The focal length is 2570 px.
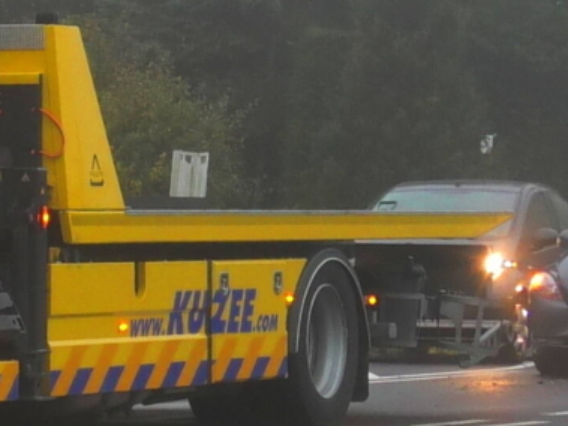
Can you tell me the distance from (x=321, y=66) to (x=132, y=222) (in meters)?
31.6

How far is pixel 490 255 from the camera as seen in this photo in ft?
73.9

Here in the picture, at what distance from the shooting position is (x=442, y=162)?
42600 millimetres

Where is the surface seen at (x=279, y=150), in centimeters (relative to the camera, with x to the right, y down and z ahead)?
(-8, -112, 4614)

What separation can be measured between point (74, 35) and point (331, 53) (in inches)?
1252

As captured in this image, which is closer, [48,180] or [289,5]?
[48,180]

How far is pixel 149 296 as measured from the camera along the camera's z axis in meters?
14.1

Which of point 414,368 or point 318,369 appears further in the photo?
point 414,368

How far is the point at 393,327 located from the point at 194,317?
250 cm

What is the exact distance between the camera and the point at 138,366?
46.2ft

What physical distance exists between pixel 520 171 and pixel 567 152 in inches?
45.9

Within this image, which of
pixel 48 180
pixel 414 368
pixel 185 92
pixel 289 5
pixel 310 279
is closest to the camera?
pixel 48 180

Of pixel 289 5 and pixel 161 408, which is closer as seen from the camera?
pixel 161 408

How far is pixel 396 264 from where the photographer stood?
16723 mm

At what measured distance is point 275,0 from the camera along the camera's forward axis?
157 feet

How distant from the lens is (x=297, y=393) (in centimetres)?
1563

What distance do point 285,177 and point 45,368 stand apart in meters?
31.5

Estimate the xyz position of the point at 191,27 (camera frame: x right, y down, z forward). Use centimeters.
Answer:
(-175, -349, 4832)

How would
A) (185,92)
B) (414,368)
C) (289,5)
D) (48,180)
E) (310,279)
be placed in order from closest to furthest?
(48,180) < (310,279) < (414,368) < (185,92) < (289,5)

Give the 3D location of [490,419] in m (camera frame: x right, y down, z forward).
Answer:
(1.33, 1.33, 16.71)

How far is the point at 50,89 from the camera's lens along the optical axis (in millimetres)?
13331

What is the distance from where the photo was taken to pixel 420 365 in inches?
922

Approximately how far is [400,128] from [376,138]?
0.61 metres
